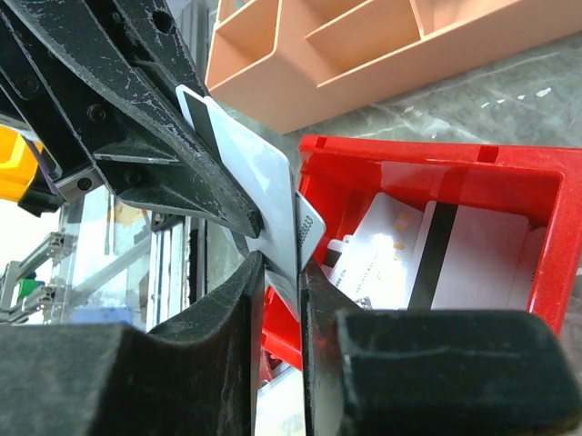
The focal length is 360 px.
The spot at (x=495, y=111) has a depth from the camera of 21.6 cm.
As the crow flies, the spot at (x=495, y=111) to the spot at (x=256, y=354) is 20.4 cm.
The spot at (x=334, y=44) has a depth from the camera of 26.4 cm.
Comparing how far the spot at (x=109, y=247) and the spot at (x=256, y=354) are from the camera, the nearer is the spot at (x=256, y=354).
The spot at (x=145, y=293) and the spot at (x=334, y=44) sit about 39.0 cm from each other.
